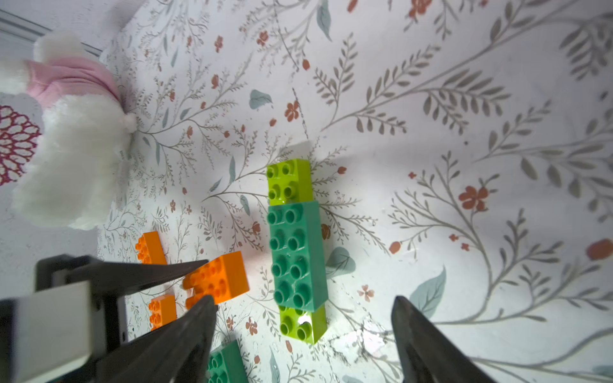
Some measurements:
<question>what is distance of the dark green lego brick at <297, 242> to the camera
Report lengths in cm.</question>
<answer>13.7 cm</answer>
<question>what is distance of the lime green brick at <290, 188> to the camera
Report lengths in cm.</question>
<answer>16.0 cm</answer>
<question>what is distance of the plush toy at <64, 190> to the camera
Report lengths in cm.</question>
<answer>29.5 cm</answer>
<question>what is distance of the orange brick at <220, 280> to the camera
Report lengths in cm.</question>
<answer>16.8 cm</answer>
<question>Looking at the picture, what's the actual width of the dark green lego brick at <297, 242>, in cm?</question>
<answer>3.5 cm</answer>
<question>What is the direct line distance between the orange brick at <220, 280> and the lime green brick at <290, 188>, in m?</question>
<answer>0.088 m</answer>
